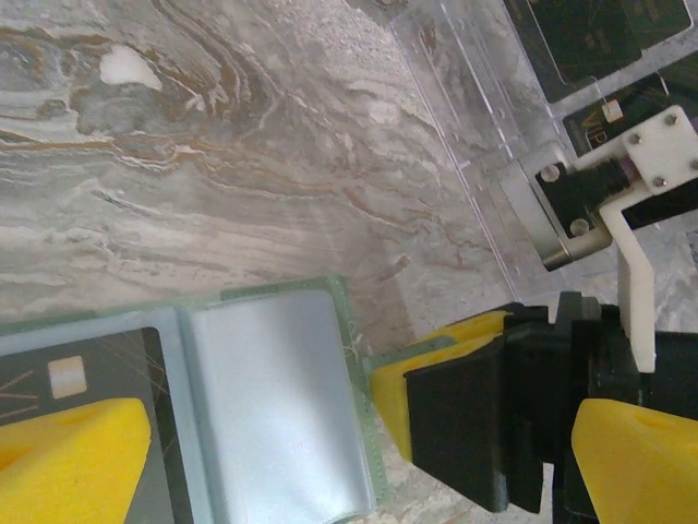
Operator: What's the difference between how far the spot at <472, 342> is and how far the spot at <165, 439> is from the camera?
Robot: 2.2cm
Operator: The spot at <573, 57>: more than 13cm from the lens or not? Return a boolean.
Robot: true
Operator: Is the distance from the camera to the spot at <62, 131> smaller than the distance from the camera to the spot at <337, 206>? Return a boolean.
Robot: true
Operator: From this vantage point, how far off is the spot at <526, 479>?
Robot: 14.6cm
